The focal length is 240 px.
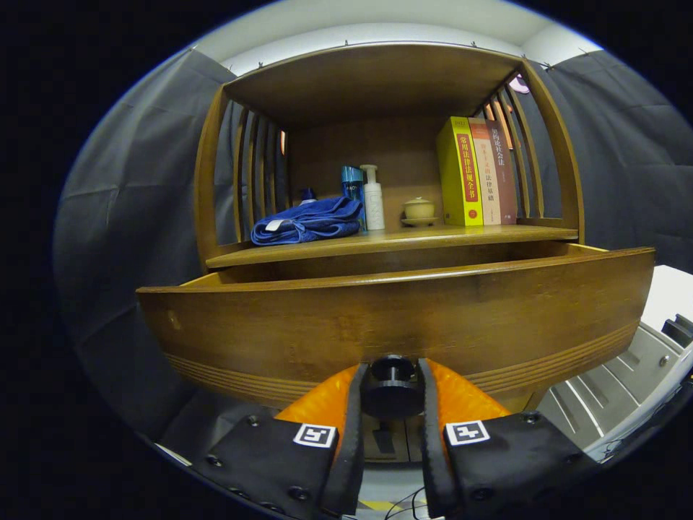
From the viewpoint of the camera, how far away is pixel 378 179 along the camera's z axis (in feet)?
1.99

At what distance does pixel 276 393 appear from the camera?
172 mm

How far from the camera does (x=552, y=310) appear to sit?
12.0 centimetres

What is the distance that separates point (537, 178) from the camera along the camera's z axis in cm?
28.7

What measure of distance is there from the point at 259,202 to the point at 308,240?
0.21m

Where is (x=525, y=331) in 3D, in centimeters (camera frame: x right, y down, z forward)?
(12.6, 6.0, 12.7)

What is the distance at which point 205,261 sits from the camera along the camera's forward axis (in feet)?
1.11

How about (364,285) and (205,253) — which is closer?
(364,285)

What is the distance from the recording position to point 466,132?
377mm

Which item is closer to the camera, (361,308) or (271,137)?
(361,308)

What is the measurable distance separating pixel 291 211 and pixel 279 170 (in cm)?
25.0

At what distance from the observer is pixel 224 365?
181 mm

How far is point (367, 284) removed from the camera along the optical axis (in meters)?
0.14

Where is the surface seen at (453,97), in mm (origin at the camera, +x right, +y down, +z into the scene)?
(232, -476, 406)

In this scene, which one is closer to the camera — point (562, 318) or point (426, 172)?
point (562, 318)

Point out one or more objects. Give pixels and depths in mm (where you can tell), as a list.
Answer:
- countertop (539, 232): 230 mm
- folded blue towel (307, 220): 379 mm
- saucer (419, 222): 535 mm
- round black knob (391, 390)
- white pump bottle (374, 198): 575 mm

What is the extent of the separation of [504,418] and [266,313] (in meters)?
0.16

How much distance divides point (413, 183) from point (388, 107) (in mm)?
265
